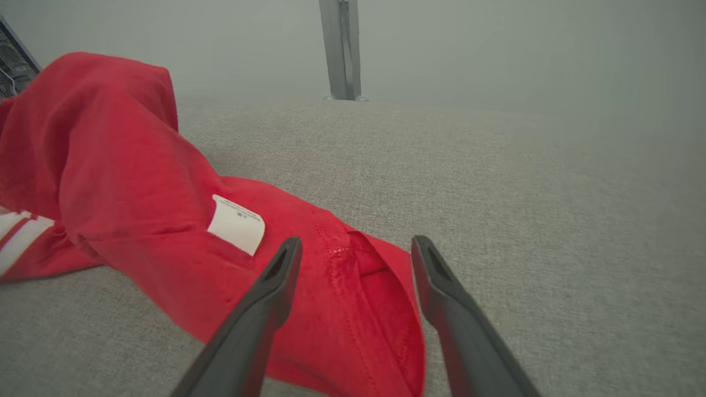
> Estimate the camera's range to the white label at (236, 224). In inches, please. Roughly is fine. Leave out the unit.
5
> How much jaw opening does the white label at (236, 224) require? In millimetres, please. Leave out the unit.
24
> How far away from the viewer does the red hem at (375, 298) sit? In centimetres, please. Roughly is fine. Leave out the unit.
15
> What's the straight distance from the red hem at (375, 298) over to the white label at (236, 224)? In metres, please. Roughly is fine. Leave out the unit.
0.08
